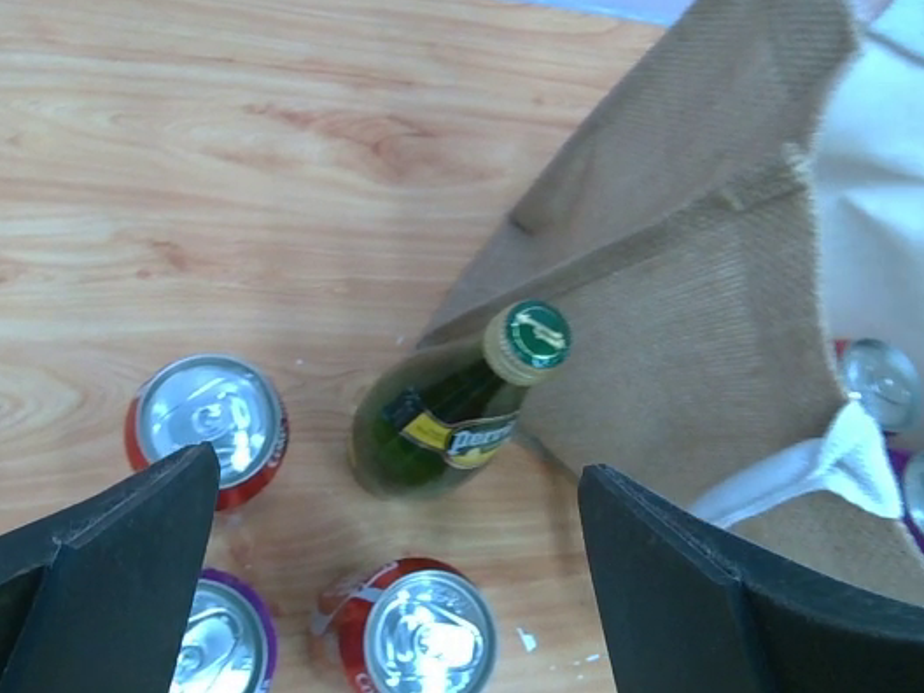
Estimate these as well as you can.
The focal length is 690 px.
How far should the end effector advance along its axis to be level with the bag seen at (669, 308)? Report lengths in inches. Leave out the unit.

4.1

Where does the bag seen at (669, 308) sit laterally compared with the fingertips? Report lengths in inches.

3.9 to the right

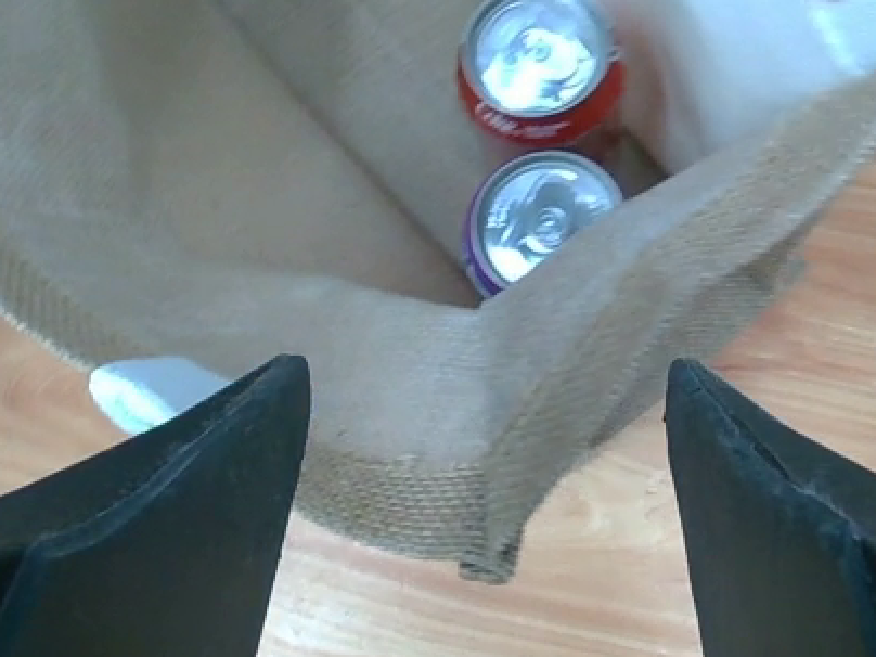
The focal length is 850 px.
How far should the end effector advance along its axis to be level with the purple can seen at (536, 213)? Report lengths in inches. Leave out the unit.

5.0

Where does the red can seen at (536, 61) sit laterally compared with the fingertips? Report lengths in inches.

0.5 to the right

